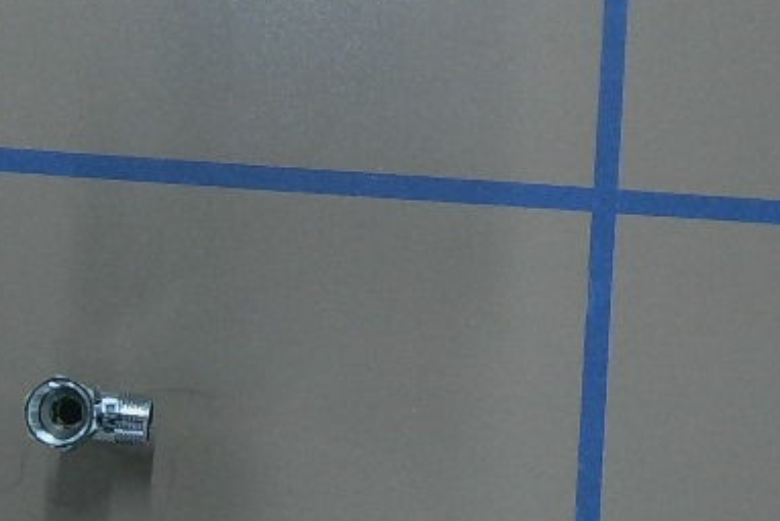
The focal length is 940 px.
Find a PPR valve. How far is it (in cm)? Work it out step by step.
Pixel: (66, 413)
Endpoints: (25, 413), (152, 413)
Apparent span = 152 - 25 = 127 px
Physical span ≈ 4.6 cm
Depth = focal length × physical span / apparent span = 940 × 4.6 / 127 = 34.0 cm
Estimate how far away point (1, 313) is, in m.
0.39
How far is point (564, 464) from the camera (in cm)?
38.3
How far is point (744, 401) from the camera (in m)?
0.39
